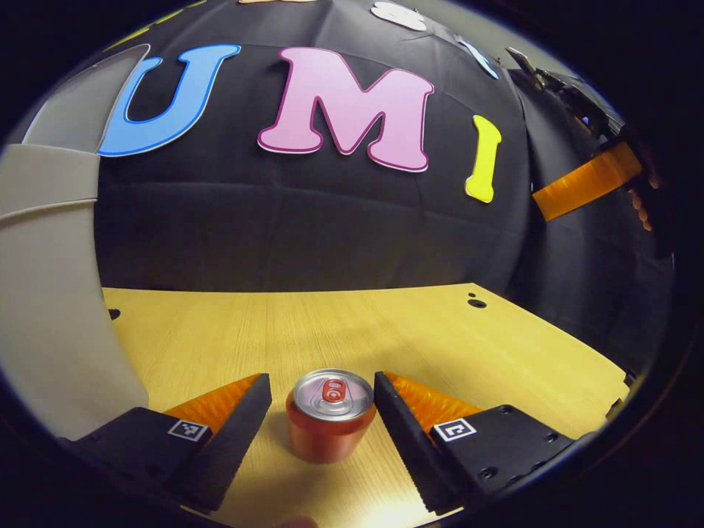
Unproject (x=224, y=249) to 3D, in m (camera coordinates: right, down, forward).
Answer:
(-0.256, -0.034, 0.425)

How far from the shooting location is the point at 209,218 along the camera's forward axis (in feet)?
1.245

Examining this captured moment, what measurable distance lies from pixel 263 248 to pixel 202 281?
0.167m

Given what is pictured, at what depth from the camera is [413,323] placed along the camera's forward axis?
1.459 feet

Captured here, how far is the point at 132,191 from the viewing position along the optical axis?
0.277 meters

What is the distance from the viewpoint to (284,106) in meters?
0.322

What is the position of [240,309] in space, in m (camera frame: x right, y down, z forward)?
(-0.219, 0.101, 0.417)

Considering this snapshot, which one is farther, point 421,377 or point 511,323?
point 511,323

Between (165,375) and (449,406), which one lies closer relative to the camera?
(449,406)

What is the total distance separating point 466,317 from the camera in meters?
0.486

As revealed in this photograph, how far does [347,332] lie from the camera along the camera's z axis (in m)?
0.398

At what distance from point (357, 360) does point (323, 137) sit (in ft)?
1.439

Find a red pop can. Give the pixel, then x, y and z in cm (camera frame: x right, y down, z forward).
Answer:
(330,416), at (-1.0, 10.1, 11.0)

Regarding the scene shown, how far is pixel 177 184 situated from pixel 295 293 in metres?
0.371

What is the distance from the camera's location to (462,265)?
2.183ft

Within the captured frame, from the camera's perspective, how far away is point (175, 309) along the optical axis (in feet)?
1.169

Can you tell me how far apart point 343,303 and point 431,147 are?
0.454m

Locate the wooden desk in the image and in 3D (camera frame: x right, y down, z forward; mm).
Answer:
(368, 330), at (32, 137, 411)

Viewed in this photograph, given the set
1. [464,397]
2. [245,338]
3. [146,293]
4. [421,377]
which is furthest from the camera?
[146,293]

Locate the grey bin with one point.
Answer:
(42, 293)
